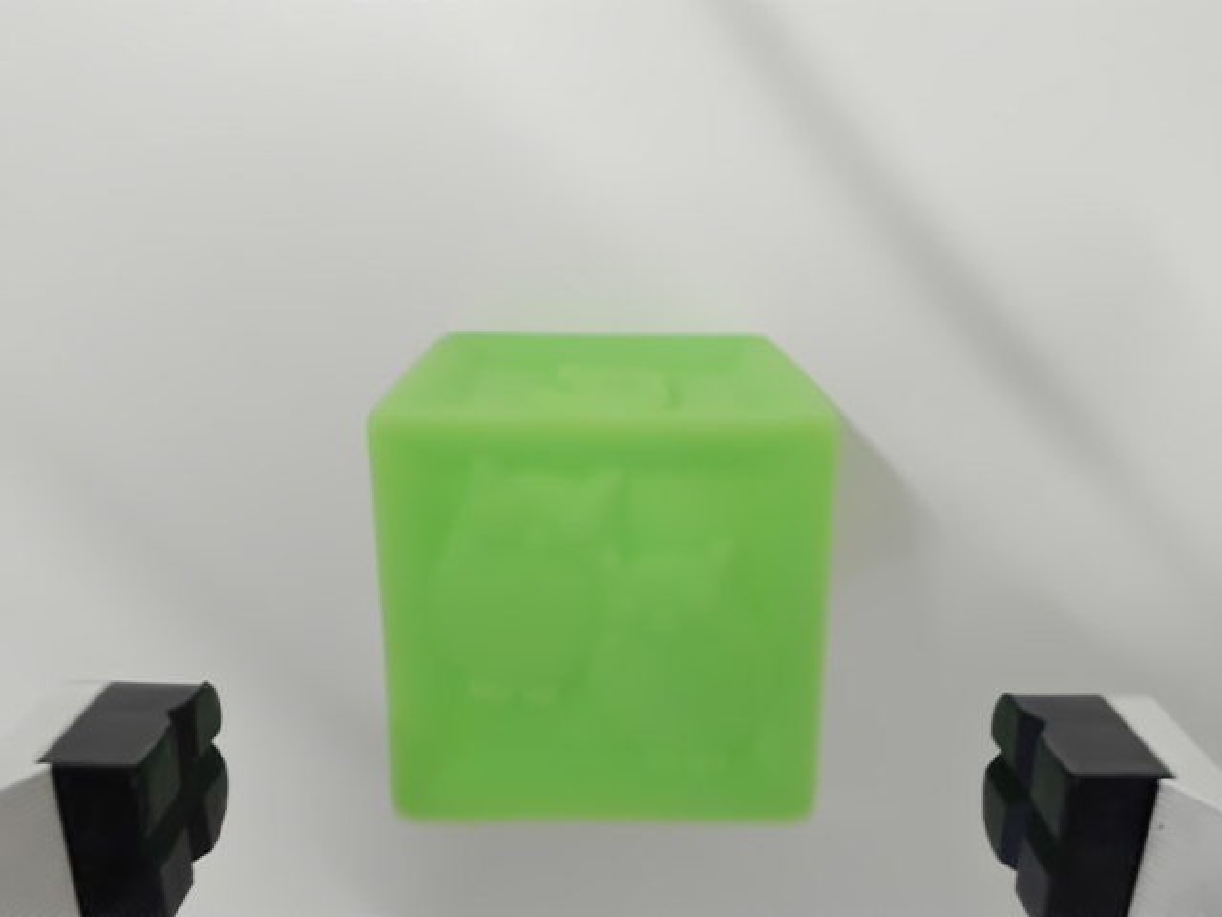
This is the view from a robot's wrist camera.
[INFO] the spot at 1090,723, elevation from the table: 0.064 metres.
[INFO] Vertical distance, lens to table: 0.152 metres.
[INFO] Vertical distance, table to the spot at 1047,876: 0.073 metres.
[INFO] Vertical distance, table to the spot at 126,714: 0.066 metres.
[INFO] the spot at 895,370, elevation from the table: 0.000 metres.
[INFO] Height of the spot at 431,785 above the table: 0.052 metres.
